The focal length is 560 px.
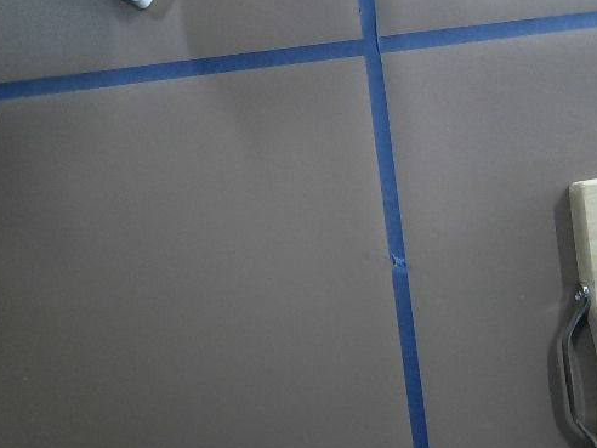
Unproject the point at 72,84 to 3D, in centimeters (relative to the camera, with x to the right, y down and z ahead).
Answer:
(-13.4, -8.3, 34.6)

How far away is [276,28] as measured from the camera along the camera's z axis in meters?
0.342

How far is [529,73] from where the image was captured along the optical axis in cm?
34.0

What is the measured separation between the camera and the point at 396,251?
1.130 ft

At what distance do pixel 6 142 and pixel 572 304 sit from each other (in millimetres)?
358

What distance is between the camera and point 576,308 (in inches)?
13.26

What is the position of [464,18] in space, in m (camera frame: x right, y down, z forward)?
(0.101, -0.125, 0.340)

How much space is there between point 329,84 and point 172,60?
0.310 ft

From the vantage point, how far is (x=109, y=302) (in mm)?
348

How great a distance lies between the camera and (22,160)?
1.139 ft

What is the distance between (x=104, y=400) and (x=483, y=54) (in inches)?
12.31

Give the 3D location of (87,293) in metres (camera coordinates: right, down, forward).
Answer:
(-0.127, 0.042, 0.348)

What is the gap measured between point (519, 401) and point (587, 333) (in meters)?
0.060

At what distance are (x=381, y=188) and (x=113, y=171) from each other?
16.2cm

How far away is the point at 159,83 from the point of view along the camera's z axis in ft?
1.130

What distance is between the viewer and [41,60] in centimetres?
34.5

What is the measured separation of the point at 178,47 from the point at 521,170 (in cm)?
22.1

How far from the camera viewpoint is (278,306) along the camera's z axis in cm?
34.7
